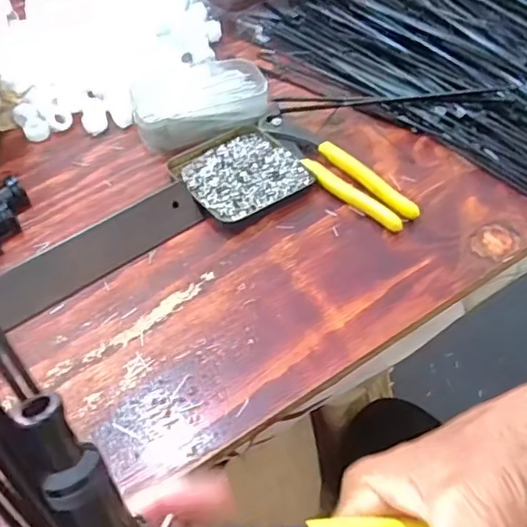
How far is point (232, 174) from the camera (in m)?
0.471
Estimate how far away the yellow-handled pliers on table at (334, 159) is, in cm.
47.9
